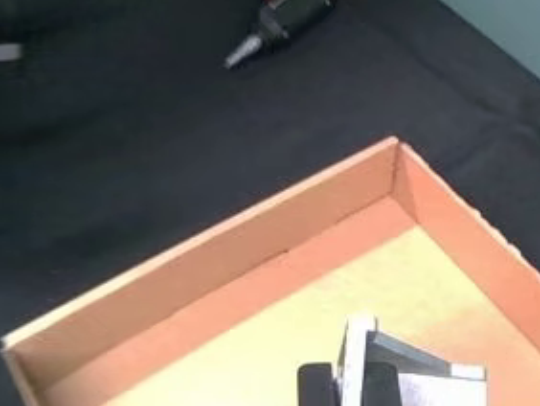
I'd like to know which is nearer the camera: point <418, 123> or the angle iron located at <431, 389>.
The angle iron located at <431, 389>
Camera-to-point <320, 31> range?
Approx. 18.8 inches
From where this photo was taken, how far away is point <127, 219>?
Approx. 15.3 inches
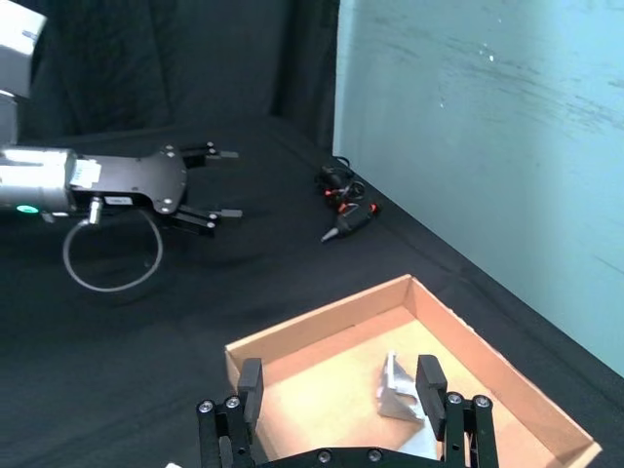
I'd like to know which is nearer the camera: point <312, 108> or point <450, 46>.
Point <450, 46>
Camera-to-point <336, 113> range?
Approx. 43.8 inches
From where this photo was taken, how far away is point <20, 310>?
Approx. 14.2 inches
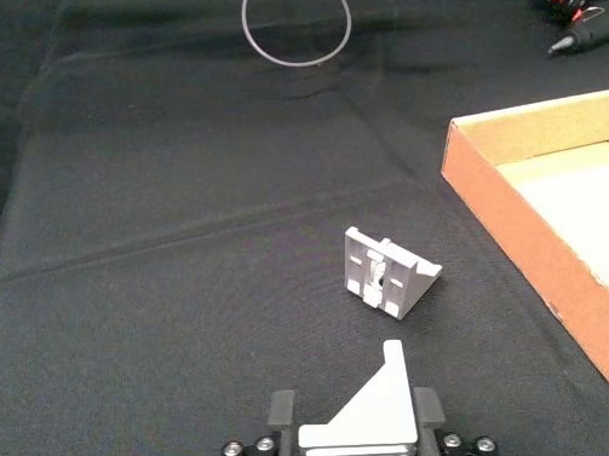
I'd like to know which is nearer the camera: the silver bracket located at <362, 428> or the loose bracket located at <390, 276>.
The silver bracket
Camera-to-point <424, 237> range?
Approx. 10.6 inches
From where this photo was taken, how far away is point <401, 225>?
Approx. 10.9 inches
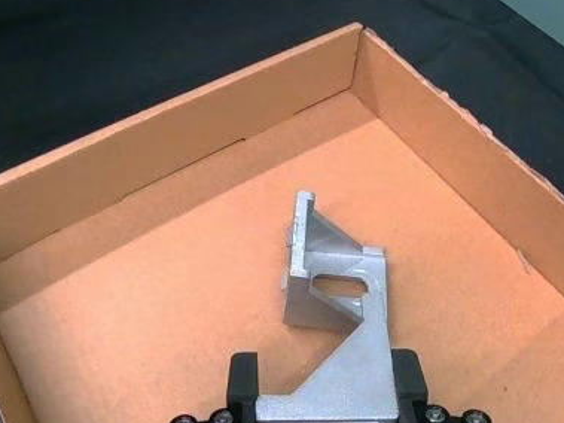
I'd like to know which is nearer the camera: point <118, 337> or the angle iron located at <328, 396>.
The angle iron located at <328, 396>
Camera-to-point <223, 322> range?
Approx. 8.9 inches
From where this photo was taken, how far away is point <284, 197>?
Approx. 10.2 inches
